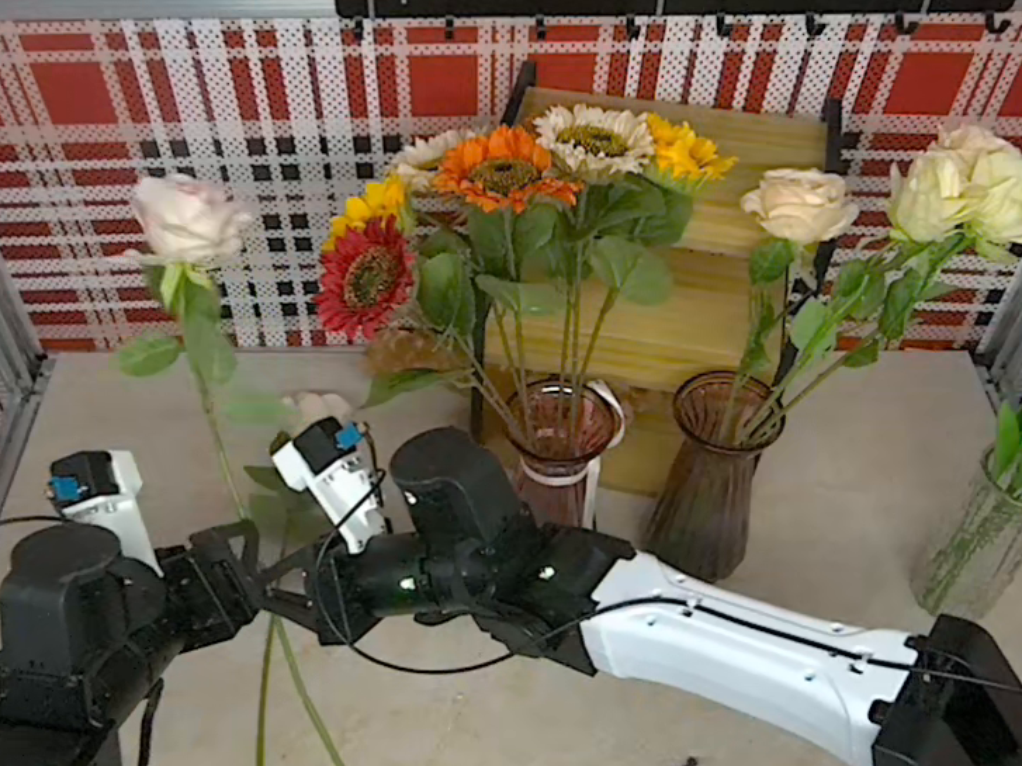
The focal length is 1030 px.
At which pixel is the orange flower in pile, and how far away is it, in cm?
(499, 174), 75.2 cm
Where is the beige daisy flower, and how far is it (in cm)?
(606, 149), 74.9 cm
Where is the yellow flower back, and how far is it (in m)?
(387, 194), 0.754 m
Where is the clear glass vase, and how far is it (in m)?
(1003, 534), 0.897 m
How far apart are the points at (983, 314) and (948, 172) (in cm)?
60.0
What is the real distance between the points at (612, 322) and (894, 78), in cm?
41.6
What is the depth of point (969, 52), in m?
0.988
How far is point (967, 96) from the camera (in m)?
1.029
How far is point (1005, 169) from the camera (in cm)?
72.4
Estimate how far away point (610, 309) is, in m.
0.862
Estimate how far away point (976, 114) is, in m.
1.045
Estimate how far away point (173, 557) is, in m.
0.655
